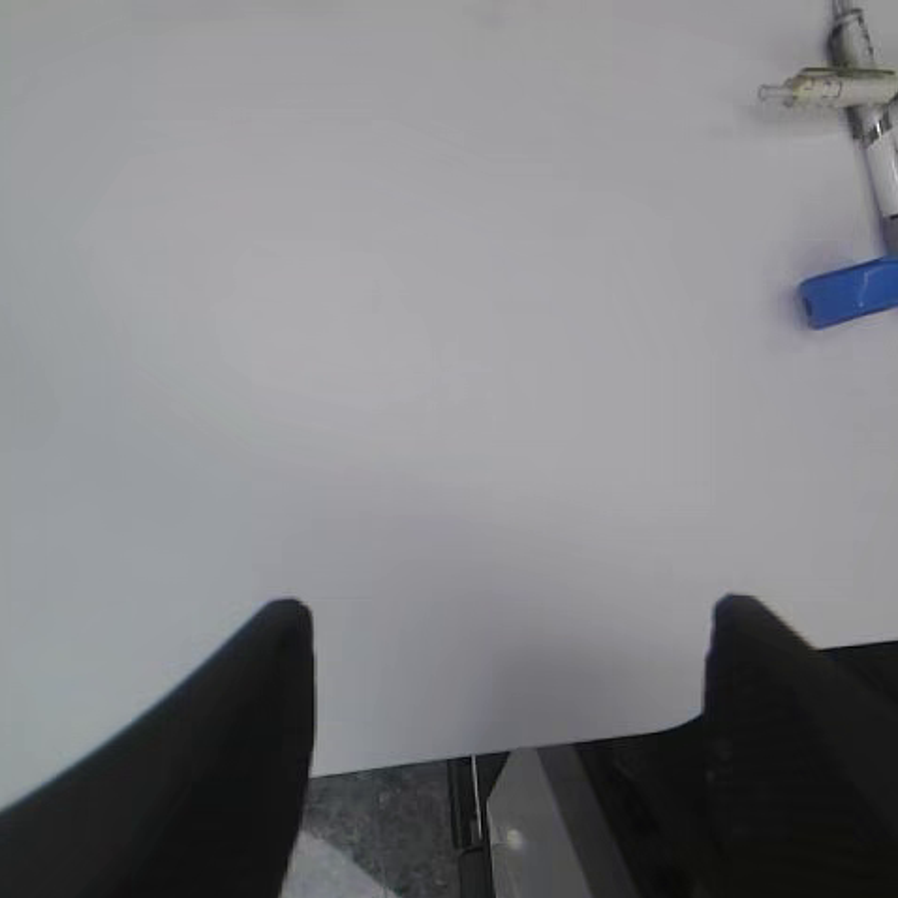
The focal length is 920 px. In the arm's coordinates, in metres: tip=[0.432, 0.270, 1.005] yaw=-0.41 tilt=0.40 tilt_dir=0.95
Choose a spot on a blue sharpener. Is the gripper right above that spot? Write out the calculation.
Blue sharpener: at (840, 295)
Going straight down, the gripper lands at: (446, 514)
Gap right in the picture ≈ 0.143 m
Gap up in the picture ≈ 0.084 m
Picture right, in the arm's axes = (cos(yaw), sin(yaw)) = (cos(-0.41), sin(-0.41)) = (0.917, -0.399)
Picture up, in the arm's axes = (-sin(yaw), cos(yaw)) = (0.399, 0.917)
Move = gap right × picture right + gap up × picture up = 0.143 × (0.917, -0.399) + 0.084 × (0.399, 0.917) = (0.165, 0.020) m
New position = tip + move = (0.432, 0.270) + (0.165, 0.020) = (0.597, 0.290) m
Length of the move = √(0.165² + 0.020²) = 0.166 m
Lined up (within 0.02 m)? 0.166 ≥ 0.02, so no
